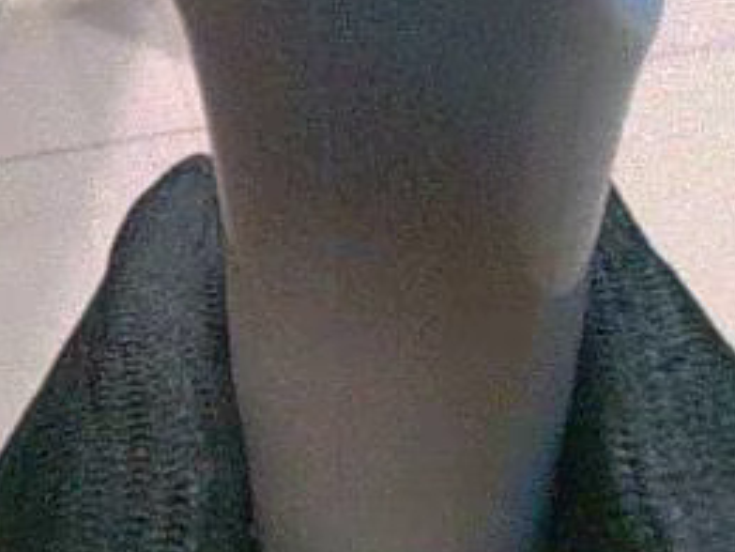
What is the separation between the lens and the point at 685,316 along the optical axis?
0.218 feet

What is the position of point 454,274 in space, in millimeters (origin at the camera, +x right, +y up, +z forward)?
(4, 0, 56)

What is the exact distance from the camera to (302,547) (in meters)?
0.066

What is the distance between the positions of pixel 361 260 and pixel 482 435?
12 mm

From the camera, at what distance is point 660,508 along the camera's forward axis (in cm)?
5.8

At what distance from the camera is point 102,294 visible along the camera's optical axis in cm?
7.2

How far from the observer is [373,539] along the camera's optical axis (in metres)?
0.064

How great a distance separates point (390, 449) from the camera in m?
0.061

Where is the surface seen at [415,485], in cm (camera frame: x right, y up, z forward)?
(0.2, -1.1, 6.2)

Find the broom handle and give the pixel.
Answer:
[406,23]

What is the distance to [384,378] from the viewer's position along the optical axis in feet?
0.191

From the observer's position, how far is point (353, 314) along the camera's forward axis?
57mm
